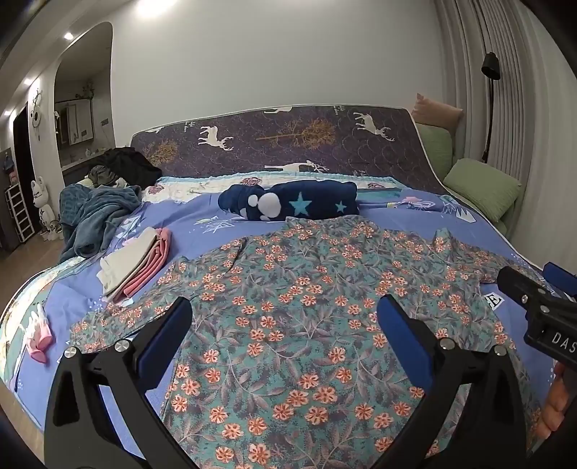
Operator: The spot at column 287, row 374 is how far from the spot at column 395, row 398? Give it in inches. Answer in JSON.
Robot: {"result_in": 4.5}
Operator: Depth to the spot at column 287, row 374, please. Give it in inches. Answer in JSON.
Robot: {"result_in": 7.7}
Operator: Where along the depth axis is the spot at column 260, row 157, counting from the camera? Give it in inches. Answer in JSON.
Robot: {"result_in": 45.0}
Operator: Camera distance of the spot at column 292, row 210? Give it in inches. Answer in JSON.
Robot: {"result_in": 20.9}
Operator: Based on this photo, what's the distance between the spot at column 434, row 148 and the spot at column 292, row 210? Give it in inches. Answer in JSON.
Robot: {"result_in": 50.5}
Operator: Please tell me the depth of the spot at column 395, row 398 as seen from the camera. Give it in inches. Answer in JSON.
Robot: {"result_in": 6.1}
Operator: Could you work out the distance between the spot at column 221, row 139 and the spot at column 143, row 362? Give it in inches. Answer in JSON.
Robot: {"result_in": 53.4}
